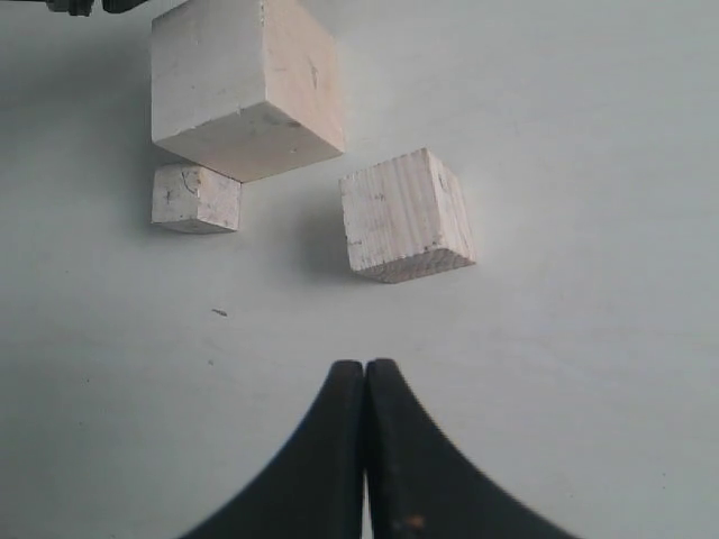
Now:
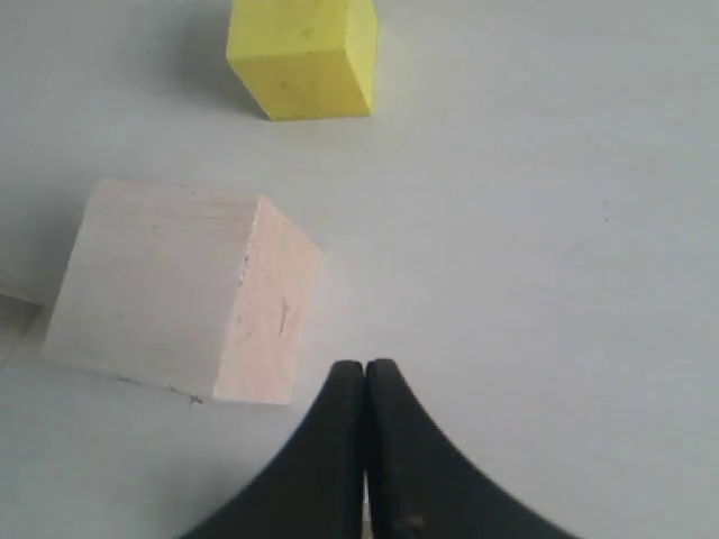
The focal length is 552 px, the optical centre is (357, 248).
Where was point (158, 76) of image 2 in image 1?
out of view
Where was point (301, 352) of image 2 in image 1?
[342, 115]
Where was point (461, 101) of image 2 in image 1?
out of view
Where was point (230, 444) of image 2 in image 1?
[308, 197]
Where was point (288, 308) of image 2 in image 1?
[316, 69]
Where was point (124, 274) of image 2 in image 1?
[188, 56]
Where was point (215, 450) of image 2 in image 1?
[298, 206]
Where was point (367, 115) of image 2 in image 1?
out of view
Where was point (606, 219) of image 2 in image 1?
out of view
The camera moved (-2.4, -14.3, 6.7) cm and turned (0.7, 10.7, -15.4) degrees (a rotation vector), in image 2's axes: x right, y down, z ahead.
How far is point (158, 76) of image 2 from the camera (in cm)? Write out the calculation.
Same point in image 1: out of view, so can't triangulate
Depth by eye ~ 35.8 cm
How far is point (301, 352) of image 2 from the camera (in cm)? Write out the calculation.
Same point in image 1: (342, 115)
Lens distortion: small
Without the rotation = (342, 115) rotated by (-0.7, -10.7, 15.4) degrees = (275, 107)
Parallax in y = 107 - 352 = -245 px
Pixels from centre = 107 - 248 = -141 px
Depth = (focal length * move down - pixels from centre * move ahead) / parallax = (552 * (-14.3) - (-141) * 6.7) / (-245) = (-7893.6 - (-944.7)) / (-245) = -6948.9 / (-245) = 28.4 cm
